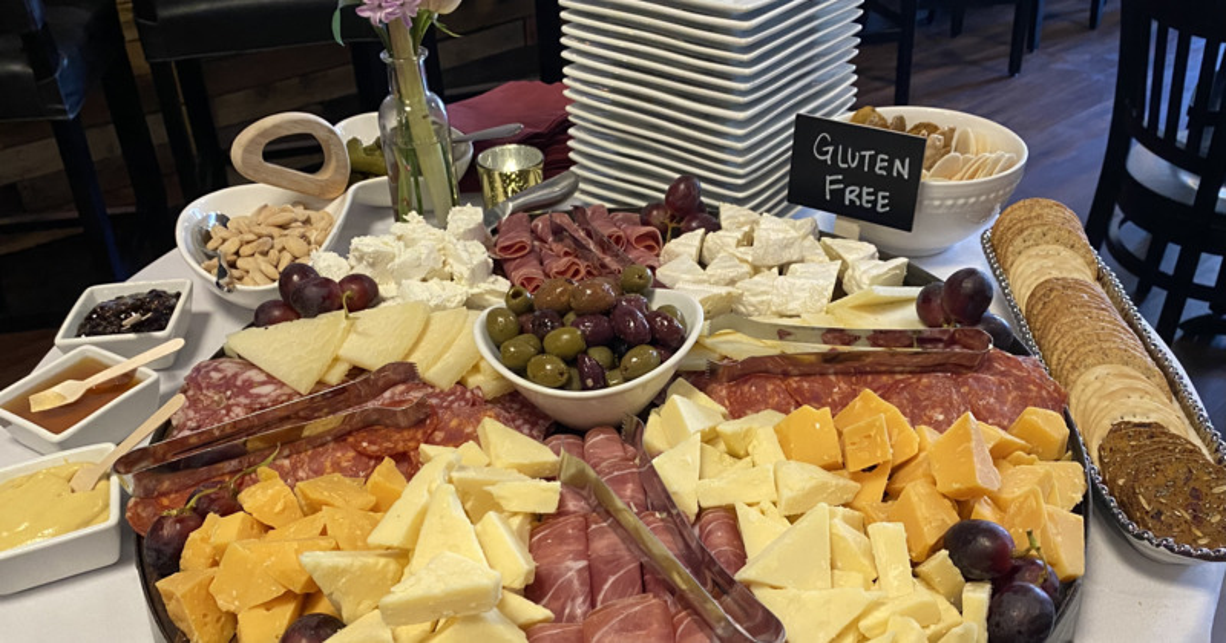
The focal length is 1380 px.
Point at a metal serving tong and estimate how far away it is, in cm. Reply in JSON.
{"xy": [854, 351], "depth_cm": 87.4}
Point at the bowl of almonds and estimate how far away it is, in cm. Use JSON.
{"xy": [253, 238], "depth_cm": 106.1}
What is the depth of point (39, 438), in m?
0.904
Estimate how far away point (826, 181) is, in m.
1.043
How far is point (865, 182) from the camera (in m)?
1.026
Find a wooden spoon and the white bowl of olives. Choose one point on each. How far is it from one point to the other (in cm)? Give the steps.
Wooden spoon: at (81, 386), depth ≈ 92.9 cm
White bowl of olives: at (589, 348), depth ≈ 86.4 cm
Difference in the image plane ≈ 34.4 cm
Depth difference = 92.9 − 86.4 = 6.5 cm
Total distance = √(difference in the image plane² + depth difference²) = √(34.4² + 6.5²) = 35.0 cm
